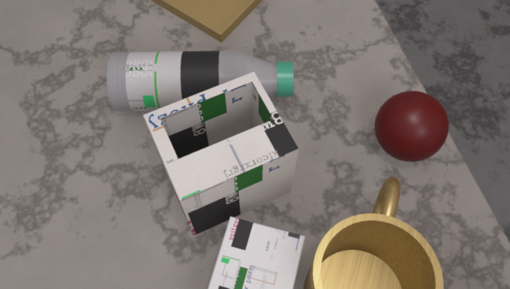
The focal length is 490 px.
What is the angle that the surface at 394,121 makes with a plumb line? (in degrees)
~42°
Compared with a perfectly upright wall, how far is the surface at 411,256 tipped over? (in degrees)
~0°
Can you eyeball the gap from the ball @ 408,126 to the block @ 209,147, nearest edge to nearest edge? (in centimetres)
~7.7 cm
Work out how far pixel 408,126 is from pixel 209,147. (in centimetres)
~15.0 cm
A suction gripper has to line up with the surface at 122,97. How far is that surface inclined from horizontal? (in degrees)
~64°
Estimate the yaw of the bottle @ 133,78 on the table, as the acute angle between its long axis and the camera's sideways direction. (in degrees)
~1°
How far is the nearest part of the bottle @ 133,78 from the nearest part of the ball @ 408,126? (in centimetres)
~7.0 cm
